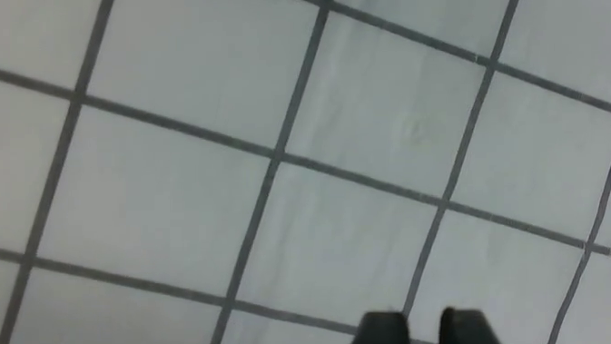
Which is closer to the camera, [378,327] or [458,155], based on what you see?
[378,327]

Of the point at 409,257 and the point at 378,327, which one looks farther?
the point at 409,257

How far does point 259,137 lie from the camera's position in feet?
0.677

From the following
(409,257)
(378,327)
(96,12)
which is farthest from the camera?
(409,257)

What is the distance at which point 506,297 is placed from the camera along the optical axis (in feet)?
0.754

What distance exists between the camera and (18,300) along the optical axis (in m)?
0.202

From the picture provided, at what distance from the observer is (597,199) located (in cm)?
23.0

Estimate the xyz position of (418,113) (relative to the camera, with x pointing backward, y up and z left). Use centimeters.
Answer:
(-21.4, 1.5, -3.0)

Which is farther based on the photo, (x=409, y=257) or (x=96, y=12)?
(x=409, y=257)

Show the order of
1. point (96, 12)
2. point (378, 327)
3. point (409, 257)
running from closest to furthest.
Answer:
point (378, 327)
point (96, 12)
point (409, 257)

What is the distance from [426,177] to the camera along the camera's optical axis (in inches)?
8.57

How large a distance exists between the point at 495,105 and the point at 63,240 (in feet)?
0.375

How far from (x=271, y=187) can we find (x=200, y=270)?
0.027m

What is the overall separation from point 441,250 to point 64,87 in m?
0.105

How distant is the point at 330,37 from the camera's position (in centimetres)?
20.5

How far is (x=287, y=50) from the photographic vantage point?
0.204 m

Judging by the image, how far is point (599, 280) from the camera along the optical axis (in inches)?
9.28

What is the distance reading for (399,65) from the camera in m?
0.210

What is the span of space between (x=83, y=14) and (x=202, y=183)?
0.158 feet

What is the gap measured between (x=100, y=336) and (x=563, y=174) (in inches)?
5.11

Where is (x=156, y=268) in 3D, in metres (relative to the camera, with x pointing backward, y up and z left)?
(-0.207, -0.024, 0.036)

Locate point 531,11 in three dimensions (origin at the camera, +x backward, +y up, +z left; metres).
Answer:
(-0.215, 0.043, -0.061)

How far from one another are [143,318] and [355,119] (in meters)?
0.072
